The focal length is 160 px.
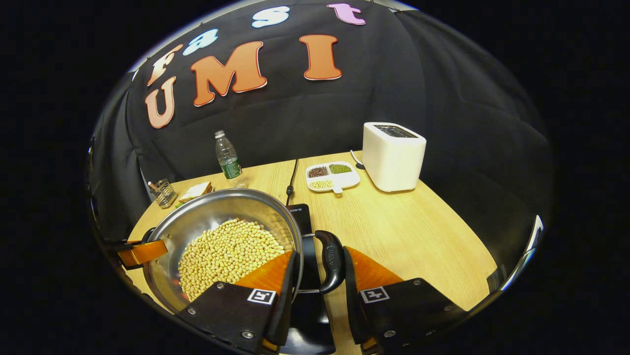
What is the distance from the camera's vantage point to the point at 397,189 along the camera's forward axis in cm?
36.9

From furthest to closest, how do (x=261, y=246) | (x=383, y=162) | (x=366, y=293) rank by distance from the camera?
(x=383, y=162)
(x=261, y=246)
(x=366, y=293)

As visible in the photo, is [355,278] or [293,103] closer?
[355,278]

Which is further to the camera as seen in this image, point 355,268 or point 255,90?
point 255,90

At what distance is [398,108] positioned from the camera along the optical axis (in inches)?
23.44

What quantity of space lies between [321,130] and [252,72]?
41.2cm

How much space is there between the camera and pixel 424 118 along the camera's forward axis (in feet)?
2.071

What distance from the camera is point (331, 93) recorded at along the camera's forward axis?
0.536 meters

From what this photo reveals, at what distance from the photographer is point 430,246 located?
8.78 inches

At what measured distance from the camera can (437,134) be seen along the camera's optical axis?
0.608 metres

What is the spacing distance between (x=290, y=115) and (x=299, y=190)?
1.151 feet

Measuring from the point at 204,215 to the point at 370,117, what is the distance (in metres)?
0.708

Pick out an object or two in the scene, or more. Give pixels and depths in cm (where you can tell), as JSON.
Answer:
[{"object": "steel pot", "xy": [217, 207], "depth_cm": 23.4}, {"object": "white toaster", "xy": [393, 155], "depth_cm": 31.5}, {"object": "black cable", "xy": [293, 177]}, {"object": "water bottle", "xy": [228, 160]}, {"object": "black induction cooktop", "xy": [300, 217], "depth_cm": 29.8}]

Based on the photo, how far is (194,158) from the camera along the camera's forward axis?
0.584 m

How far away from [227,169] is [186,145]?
0.380m

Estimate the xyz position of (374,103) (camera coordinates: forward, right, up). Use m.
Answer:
(0.577, 0.257, 0.390)

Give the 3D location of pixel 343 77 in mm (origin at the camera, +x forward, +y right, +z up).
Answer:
(499, 112, 481)

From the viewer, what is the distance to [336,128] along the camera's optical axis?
2.055 ft
